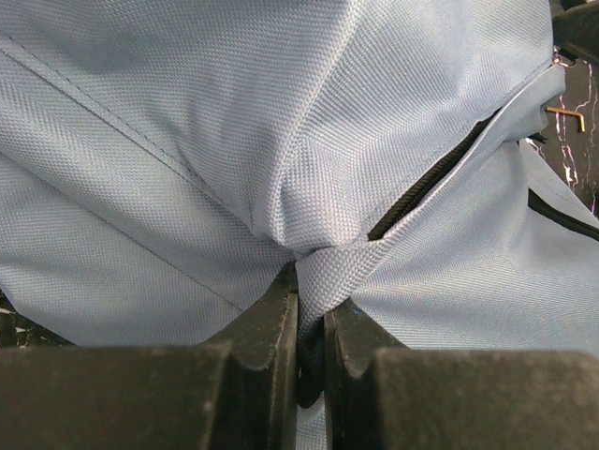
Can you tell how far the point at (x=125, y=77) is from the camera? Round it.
Roughly 0.15 metres from the viewpoint.
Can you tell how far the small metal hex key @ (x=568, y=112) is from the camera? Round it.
Roughly 0.44 metres from the viewpoint.
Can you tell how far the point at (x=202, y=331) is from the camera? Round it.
Roughly 0.17 metres from the viewpoint.
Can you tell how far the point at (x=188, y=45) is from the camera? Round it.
Roughly 0.14 metres from the viewpoint.
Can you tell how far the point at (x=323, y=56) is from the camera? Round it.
Roughly 0.12 metres from the viewpoint.
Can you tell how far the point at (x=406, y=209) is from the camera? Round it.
Roughly 0.14 metres from the viewpoint.
